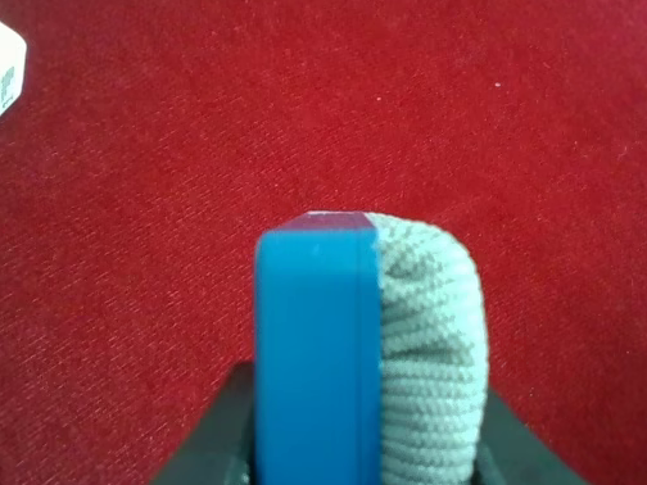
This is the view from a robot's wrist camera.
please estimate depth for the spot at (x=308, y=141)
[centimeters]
40.9 cm
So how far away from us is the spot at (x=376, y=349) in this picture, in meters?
0.087 m
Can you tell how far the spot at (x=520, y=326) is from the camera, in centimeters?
41.0 cm
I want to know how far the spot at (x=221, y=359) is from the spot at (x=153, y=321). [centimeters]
3.4 cm
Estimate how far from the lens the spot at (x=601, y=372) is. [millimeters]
417 mm
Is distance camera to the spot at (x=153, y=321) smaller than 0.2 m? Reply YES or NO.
NO
